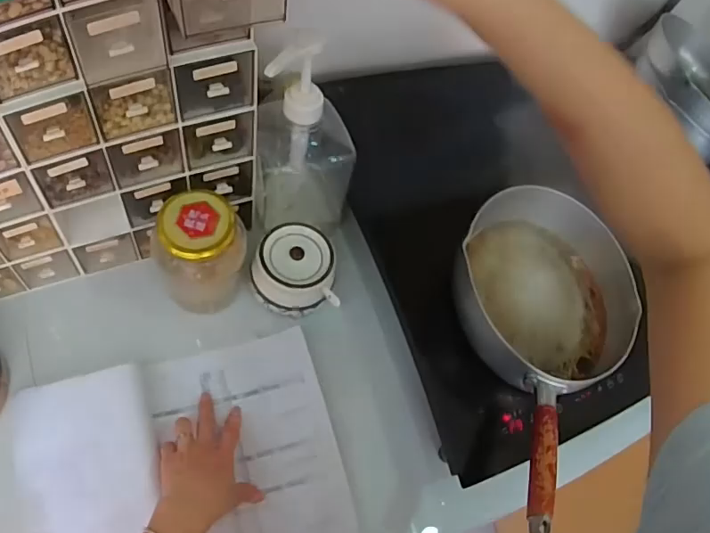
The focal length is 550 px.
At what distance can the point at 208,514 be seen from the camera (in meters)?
0.448

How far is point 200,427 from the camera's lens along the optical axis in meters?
0.552

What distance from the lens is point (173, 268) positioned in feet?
1.837

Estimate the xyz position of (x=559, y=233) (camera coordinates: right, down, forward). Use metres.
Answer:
(0.274, -0.045, 0.681)

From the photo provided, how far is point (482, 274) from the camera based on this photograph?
62.2 centimetres

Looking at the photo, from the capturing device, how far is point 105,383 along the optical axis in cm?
55.5

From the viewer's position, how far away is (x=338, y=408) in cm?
62.1

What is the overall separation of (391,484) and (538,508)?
215 millimetres

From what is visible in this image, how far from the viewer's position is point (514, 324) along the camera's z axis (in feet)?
1.934

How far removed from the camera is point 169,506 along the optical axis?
436 mm

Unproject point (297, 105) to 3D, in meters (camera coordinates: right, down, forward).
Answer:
(-0.052, -0.163, 0.544)

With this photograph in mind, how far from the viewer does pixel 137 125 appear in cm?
46.7

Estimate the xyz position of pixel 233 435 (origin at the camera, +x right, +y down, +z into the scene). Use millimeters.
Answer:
(-126, 183, 562)
